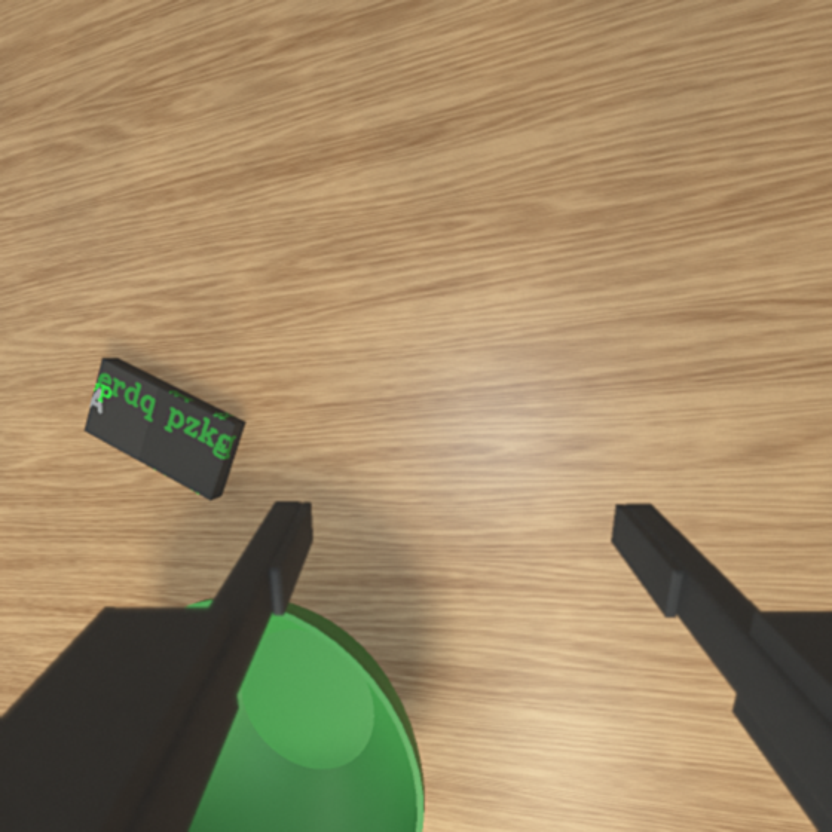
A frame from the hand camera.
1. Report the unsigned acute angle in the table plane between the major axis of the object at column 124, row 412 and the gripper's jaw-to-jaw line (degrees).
22
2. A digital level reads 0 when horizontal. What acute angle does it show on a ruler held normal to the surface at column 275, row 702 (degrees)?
90
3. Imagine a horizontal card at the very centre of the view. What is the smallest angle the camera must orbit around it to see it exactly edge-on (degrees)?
73
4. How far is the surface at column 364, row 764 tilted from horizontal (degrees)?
38
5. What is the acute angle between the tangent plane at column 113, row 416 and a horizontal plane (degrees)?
0
